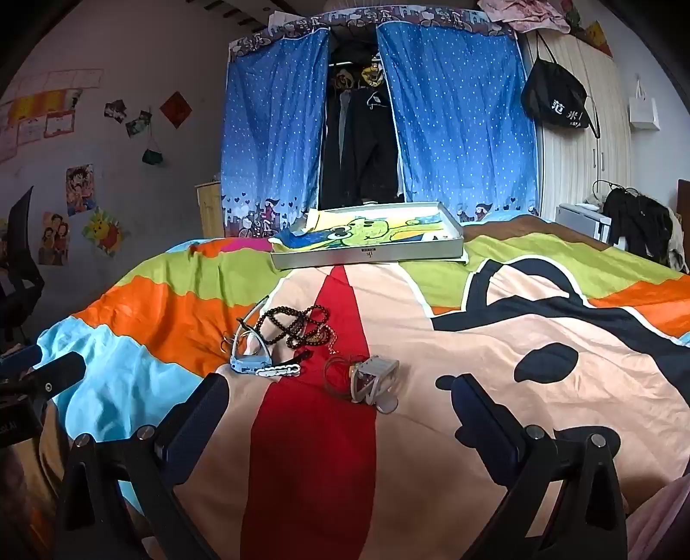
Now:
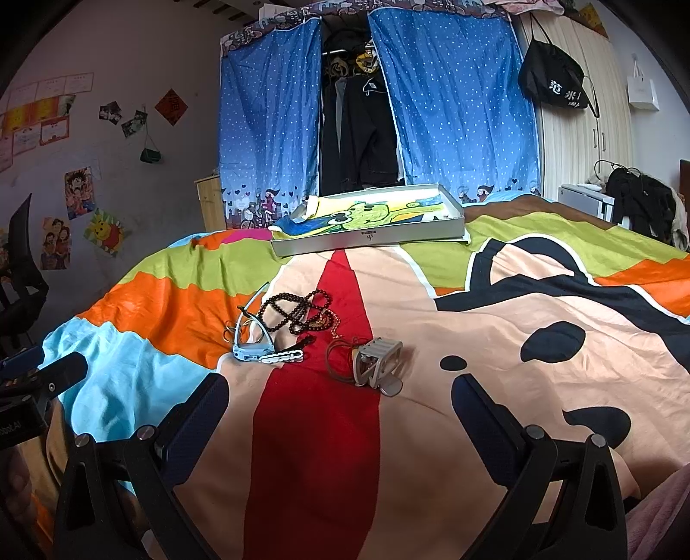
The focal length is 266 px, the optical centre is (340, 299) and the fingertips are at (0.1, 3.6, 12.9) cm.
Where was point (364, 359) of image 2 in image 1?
[361, 376]
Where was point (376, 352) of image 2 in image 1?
[373, 370]
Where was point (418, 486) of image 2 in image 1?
[412, 501]
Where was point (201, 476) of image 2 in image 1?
[198, 486]
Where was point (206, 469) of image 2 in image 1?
[204, 479]
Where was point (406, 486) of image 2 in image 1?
[400, 500]
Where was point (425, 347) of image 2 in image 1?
[421, 365]
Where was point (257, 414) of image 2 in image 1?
[255, 427]
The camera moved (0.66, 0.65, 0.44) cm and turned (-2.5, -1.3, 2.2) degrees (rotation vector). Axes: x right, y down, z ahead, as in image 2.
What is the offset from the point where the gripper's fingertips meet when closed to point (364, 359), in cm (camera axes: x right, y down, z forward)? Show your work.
In image 1: (361, 376)
Lens distortion: small
Corrected for the turn = (361, 376) rotated by (2.5, 1.3, -2.2) degrees = (370, 363)
Disparity in x = 370 − 364 = 6 px, too small to triangulate
Depth by eye ≈ 25.7 cm
Right of the camera = (x − centre x) × depth / focal length = (364 − 340) × 25.7 / 266 = 2.3 cm
Down from the camera = (y − centre y) × depth / focal length = (359 − 299) × 25.7 / 266 = 5.8 cm
From the fingertips = (right, down, depth) − fingertips = (2.3, 5.8, 25.7) − (0.1, 3.6, 12.9) = (2.2, 2.2, 12.8) cm
Is that point where the fingertips would close? no
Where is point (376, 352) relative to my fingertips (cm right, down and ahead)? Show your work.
In image 1: (373, 370)
Lens distortion: small
Corrected for the turn = (373, 370) rotated by (2.5, 1.3, -2.2) degrees = (381, 356)
Disparity in x = 381 − 376 = 5 px, too small to triangulate
Depth by eye ≈ 25.8 cm
Right of the camera = (x − centre x) × depth / focal length = (376 − 340) × 25.8 / 266 = 3.5 cm
Down from the camera = (y − centre y) × depth / focal length = (352 − 299) × 25.8 / 266 = 5.1 cm
From the fingertips = (right, down, depth) − fingertips = (3.5, 5.1, 25.8) − (0.1, 3.6, 12.9) = (3.4, 1.5, 12.9) cm
Is that point where the fingertips would close? no
